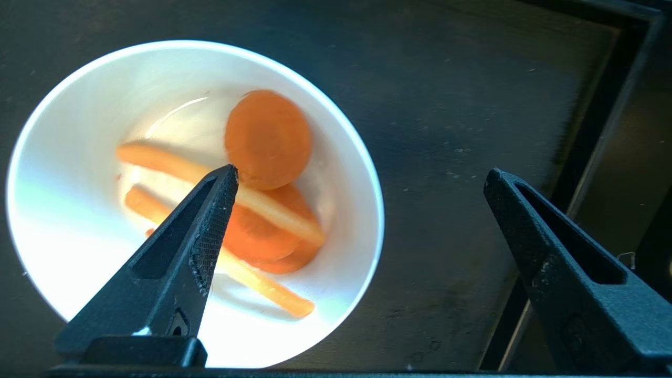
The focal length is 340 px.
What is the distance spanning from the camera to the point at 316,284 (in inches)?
5.56

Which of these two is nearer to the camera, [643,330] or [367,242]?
[643,330]

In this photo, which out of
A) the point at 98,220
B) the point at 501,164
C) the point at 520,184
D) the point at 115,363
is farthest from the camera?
the point at 501,164

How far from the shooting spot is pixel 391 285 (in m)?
0.175

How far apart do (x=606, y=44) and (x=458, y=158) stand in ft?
0.260

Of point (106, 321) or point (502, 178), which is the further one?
point (502, 178)

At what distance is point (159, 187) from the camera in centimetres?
14.5

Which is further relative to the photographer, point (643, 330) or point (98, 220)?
point (98, 220)

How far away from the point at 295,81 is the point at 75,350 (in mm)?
83

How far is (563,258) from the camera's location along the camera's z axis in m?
0.078

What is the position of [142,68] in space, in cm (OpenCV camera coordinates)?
(-6.2, -3.9, 10.7)

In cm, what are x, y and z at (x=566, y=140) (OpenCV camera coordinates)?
(10.8, -2.4, 15.8)

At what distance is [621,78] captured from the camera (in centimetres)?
14.5

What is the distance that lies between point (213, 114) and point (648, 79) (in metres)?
0.198

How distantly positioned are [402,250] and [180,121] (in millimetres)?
117

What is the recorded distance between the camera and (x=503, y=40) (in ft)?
0.464

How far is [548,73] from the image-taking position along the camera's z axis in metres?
0.148

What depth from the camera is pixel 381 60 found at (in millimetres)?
140

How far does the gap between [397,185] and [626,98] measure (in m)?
0.116

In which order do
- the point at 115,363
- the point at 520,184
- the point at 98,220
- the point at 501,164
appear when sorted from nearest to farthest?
the point at 115,363 < the point at 520,184 < the point at 98,220 < the point at 501,164

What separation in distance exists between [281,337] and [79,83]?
11.0 centimetres

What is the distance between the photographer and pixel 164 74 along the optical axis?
113mm

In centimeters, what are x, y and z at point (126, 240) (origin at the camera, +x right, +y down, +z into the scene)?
(-9.0, 2.1, 14.3)
